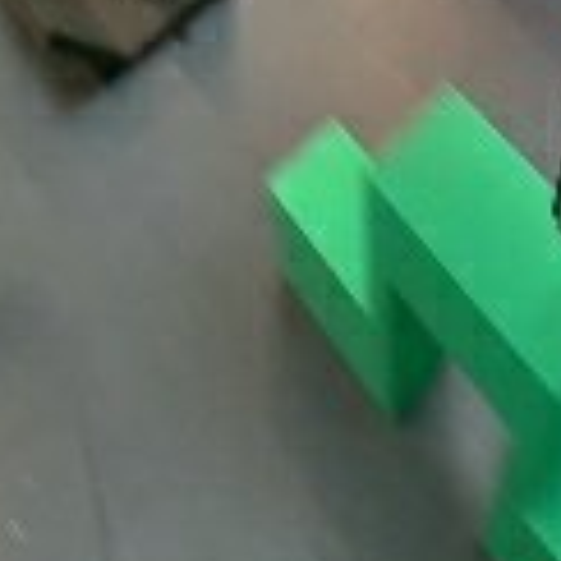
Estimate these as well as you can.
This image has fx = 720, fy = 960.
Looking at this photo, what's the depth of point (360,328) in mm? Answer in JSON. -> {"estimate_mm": 227}
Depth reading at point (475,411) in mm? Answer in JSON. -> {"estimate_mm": 246}
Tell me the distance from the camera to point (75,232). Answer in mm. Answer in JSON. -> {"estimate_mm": 296}
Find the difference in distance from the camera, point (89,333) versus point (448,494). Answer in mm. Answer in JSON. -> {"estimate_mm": 41}
